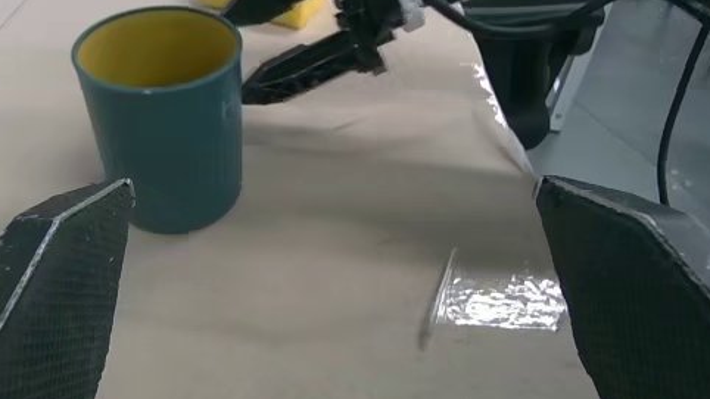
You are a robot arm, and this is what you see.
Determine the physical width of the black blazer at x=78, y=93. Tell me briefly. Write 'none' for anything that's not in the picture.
none
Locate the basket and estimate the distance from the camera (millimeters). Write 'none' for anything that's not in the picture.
none
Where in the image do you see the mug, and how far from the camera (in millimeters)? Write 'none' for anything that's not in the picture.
x=167, y=117, 259 millimetres
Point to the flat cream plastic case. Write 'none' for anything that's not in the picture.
none
